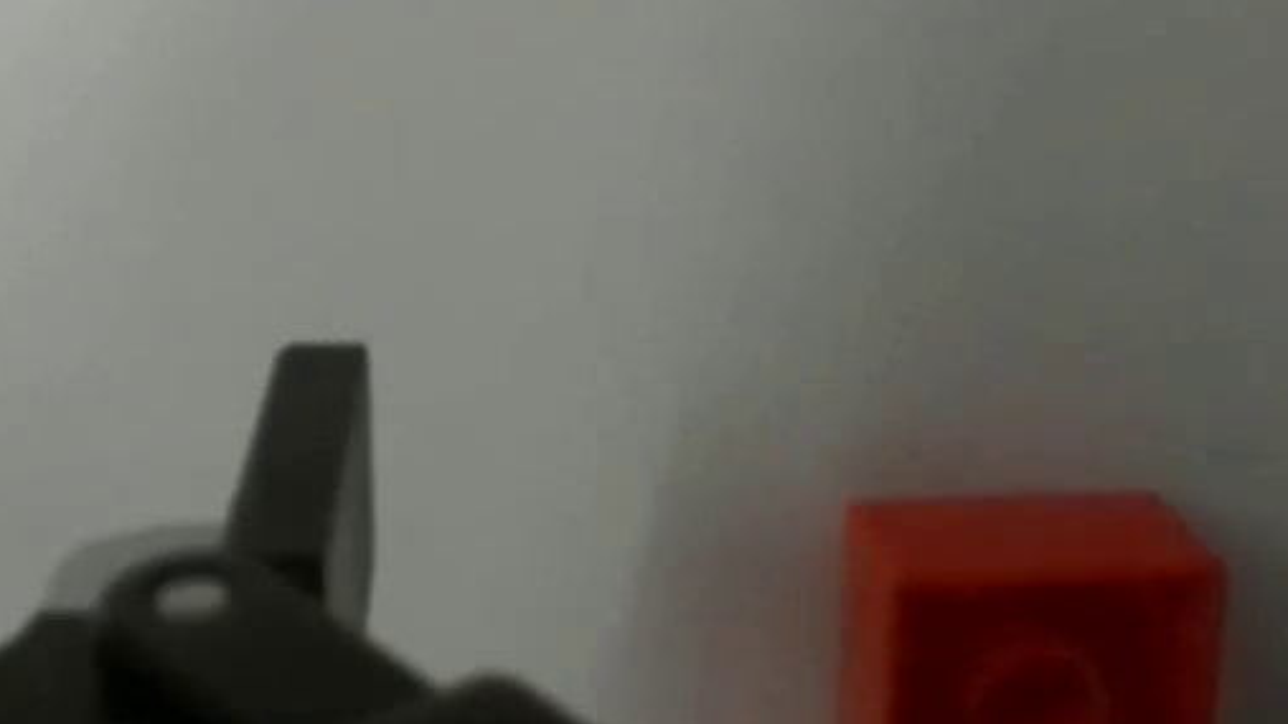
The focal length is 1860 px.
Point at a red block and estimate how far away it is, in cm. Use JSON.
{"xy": [1030, 598], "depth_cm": 17.3}
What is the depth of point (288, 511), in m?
0.128
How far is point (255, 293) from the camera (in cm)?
18.3
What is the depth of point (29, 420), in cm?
18.6
